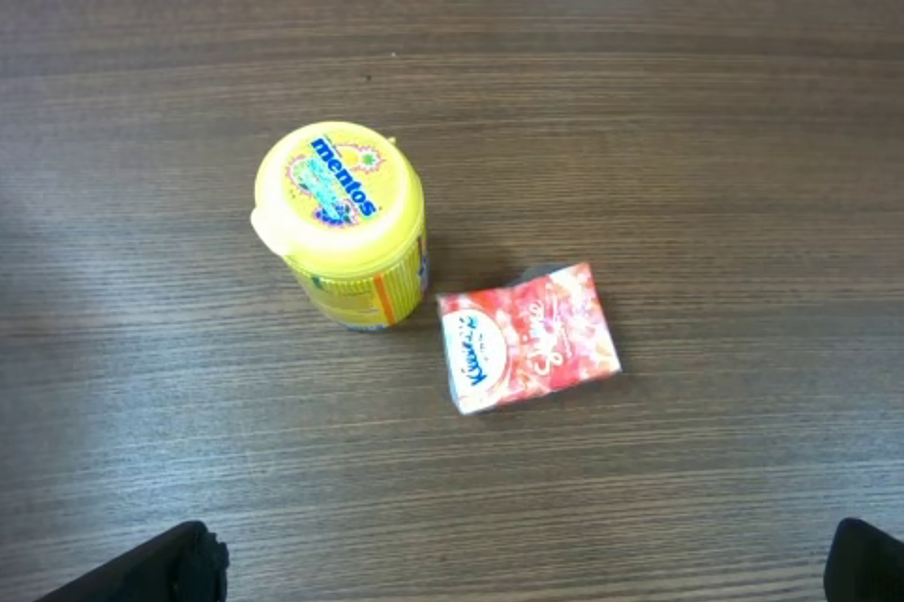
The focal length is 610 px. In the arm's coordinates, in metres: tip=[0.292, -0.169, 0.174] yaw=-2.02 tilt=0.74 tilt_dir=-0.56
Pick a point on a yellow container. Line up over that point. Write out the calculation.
Yellow container: pixel (338, 214)
Where the gripper would land: (475, 527)
Gap right in the image ≈ -0.052 m
Gap up in the image ≈ 0.100 m
Image right, in the arm's axes = (cos(yaw), sin(yaw)) = (cos(-2.02), sin(-2.02)) = (-0.434, -0.901)
Image up, in the arm's axes = (-sin(yaw), cos(yaw)) = (0.901, -0.434)
Move = gap right × image right + gap up × image up = -0.052 × (-0.434, -0.901) + 0.100 × (0.901, -0.434) = (0.113, 0.003) m
Goal = tip + move = (0.292, -0.169) + (0.113, 0.003) = (0.405, -0.166) m
Length of the move = √(0.113² + 0.003²) = 0.113 m
Already lined up (within 0.02 m)? 0.113 ≥ 0.02, so no
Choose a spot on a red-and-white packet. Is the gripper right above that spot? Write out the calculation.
Red-and-white packet: pixel (529, 346)
Where the gripper would land: (475, 527)
Gap right in the image ≈ 0.019 m
Gap up in the image ≈ 0.076 m
Image right, in the arm's axes = (cos(yaw), sin(yaw)) = (cos(-2.02), sin(-2.02)) = (-0.434, -0.901)
Image up, in the arm's axes = (-sin(yaw), cos(yaw)) = (0.901, -0.434)
Move = gap right × image right + gap up × image up = 0.019 × (-0.434, -0.901) + 0.076 × (0.901, -0.434) = (0.060, -0.050) m
Goal = tip + move = (0.292, -0.169) + (0.060, -0.050) = (0.352, -0.219) m
Length of the move = √(0.060² + (-0.050)²) = 0.078 m
Lined up (within 0.02 m)? 0.078 ≥ 0.02, so no
